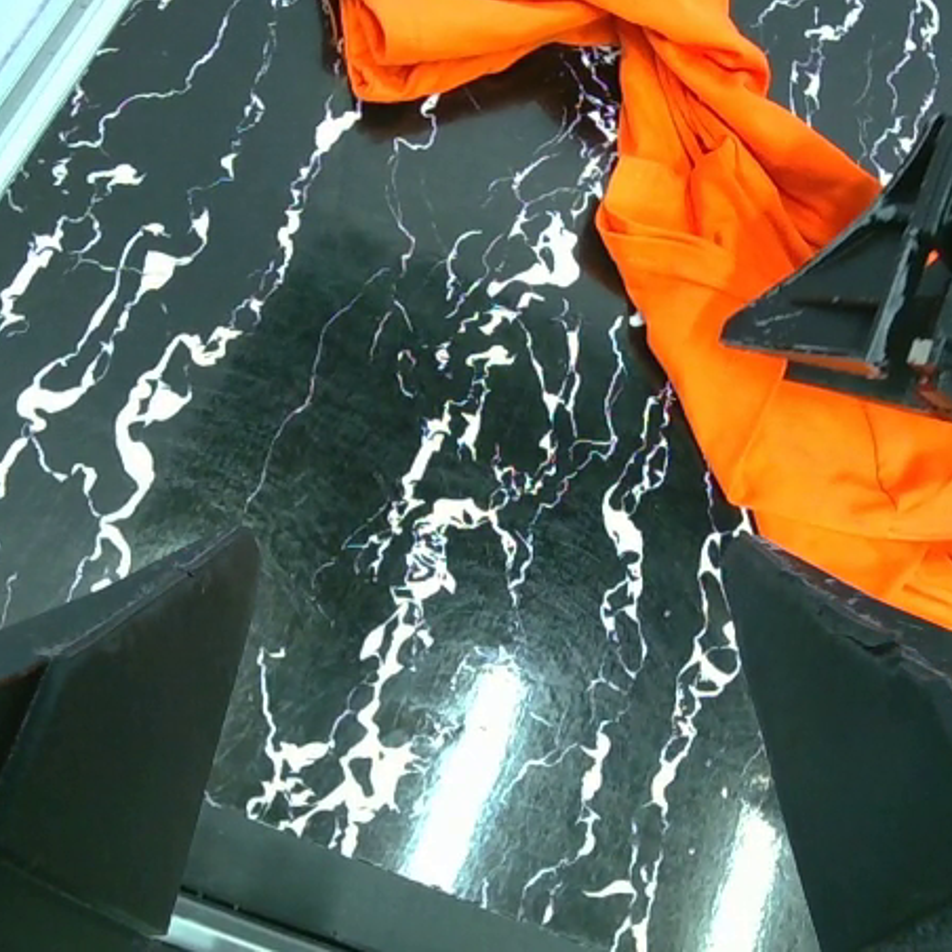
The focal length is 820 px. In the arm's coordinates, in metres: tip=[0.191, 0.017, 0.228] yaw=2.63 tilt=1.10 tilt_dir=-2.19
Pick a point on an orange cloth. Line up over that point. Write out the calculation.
Orange cloth: pixel (927, 510)
Spot straight below the gripper: (388, 606)
Error right in the image ≈ 0.262 m
Error up in the image ≈ 0.050 m
Image right, in the arm's axes = (cos(yaw), sin(yaw)) = (cos(2.63), sin(2.63)) = (-0.872, 0.490)
Image up, in the arm's axes = (-sin(yaw), cos(yaw)) = (-0.490, -0.872)
Move = error right × image right + error up × image up = 0.262 × (-0.872, 0.490) + 0.050 × (-0.490, -0.872) = (-0.253, 0.085) m
New position = tip + move = (0.191, 0.017) + (-0.253, 0.085) = (-0.062, 0.102) m
Length of the move = √((-0.253)² + 0.085²) = 0.267 m
Lined up before the move (within 0.02 m)? 0.267 ≥ 0.02, so no
